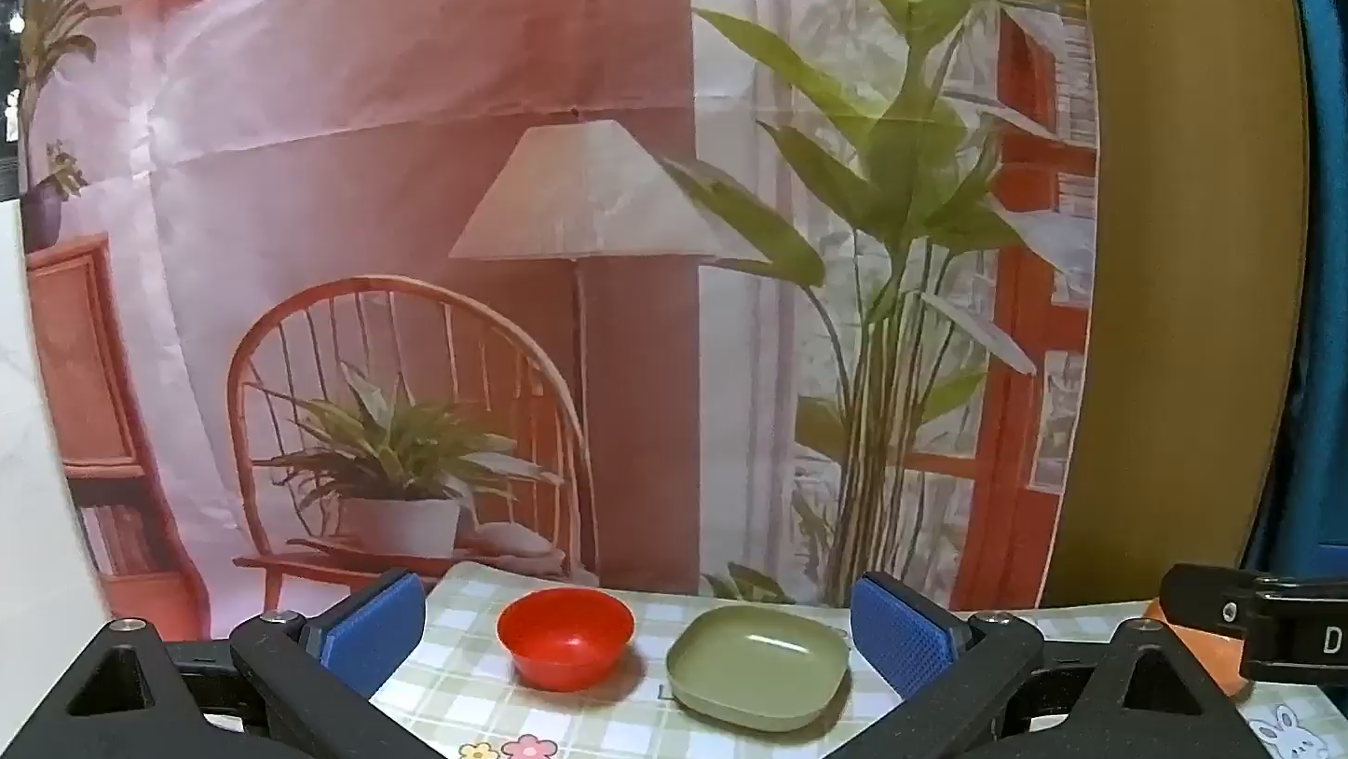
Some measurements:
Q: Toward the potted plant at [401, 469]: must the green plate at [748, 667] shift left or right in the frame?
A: Left
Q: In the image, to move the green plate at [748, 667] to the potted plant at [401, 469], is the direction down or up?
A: Up
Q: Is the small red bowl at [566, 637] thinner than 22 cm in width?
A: Yes
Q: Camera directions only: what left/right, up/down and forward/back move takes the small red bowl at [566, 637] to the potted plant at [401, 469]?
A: Left by 18.7 cm, up by 13.9 cm, forward by 11.3 cm
